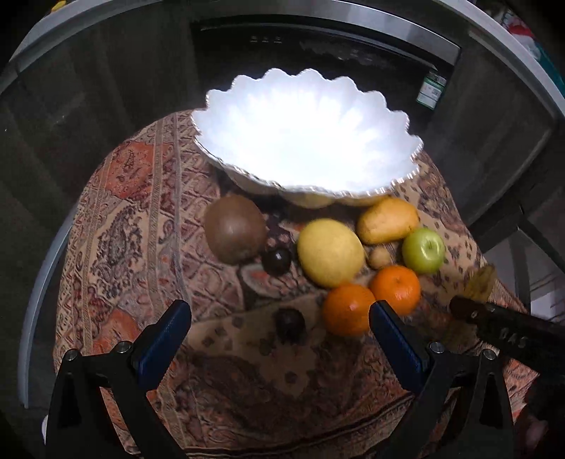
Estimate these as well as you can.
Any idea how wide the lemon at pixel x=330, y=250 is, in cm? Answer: About 5.8 cm.
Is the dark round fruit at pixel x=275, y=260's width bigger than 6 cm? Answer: Nope.
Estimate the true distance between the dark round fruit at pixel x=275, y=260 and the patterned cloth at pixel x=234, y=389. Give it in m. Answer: About 0.120 m.
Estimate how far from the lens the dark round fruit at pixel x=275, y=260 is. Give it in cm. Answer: About 18.7 cm.
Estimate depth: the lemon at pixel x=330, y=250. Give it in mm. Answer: About 164 mm.
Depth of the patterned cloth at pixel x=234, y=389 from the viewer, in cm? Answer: About 14.9 cm.
